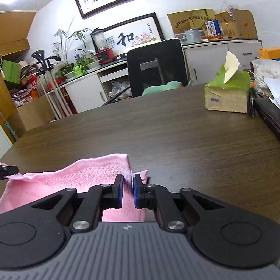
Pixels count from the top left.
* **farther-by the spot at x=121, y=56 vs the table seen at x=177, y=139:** 1.4 metres
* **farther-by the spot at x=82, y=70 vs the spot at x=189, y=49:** 0.3 metres
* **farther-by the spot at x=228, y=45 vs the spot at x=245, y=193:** 0.9 metres
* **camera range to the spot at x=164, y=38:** 1.6 metres
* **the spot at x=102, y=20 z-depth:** 1.6 metres
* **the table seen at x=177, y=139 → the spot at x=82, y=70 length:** 1.6 metres
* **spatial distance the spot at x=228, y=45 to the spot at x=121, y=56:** 1.1 metres
